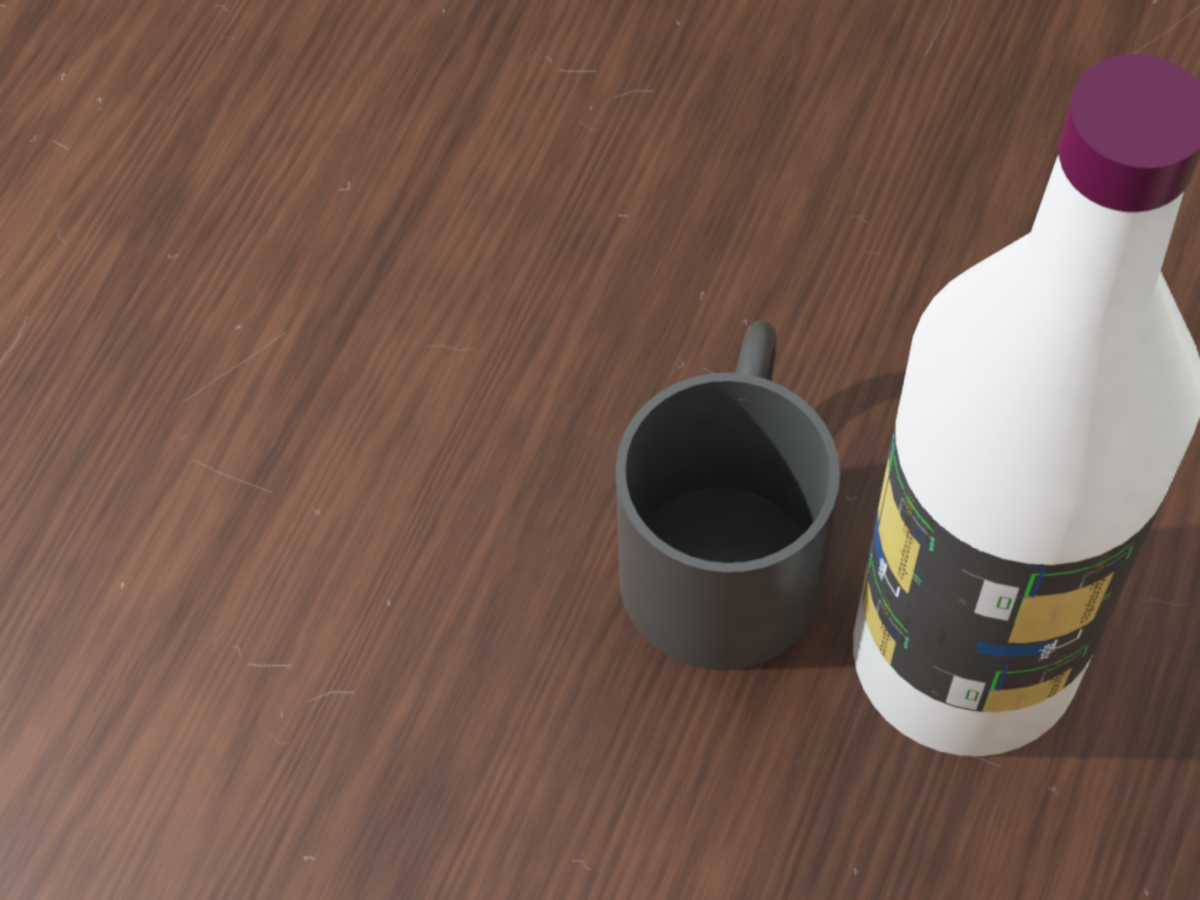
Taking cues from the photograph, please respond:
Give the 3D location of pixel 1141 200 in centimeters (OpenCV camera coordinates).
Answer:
(11.7, -5.4, 48.6)

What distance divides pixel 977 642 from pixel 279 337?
0.959ft

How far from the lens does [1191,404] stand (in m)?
0.570

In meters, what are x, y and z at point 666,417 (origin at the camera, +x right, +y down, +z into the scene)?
(0.021, -0.010, 0.716)

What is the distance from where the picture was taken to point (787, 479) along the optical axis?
0.748 meters

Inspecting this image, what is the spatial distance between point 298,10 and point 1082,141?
1.536 ft

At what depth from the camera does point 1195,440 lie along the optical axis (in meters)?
0.783

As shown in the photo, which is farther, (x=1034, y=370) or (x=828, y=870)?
(x=828, y=870)

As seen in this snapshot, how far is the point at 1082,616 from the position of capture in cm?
64.0

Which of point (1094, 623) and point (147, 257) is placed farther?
point (147, 257)

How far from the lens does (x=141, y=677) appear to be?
750 mm

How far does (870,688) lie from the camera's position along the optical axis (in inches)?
28.91

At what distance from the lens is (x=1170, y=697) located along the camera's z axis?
29.09 inches

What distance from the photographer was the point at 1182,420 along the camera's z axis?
0.567 meters

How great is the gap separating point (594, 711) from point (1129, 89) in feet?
1.070

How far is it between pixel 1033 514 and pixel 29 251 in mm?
421

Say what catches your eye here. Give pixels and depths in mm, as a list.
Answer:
- mug [725, 505]: 770 mm

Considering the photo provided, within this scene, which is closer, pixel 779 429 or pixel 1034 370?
pixel 1034 370
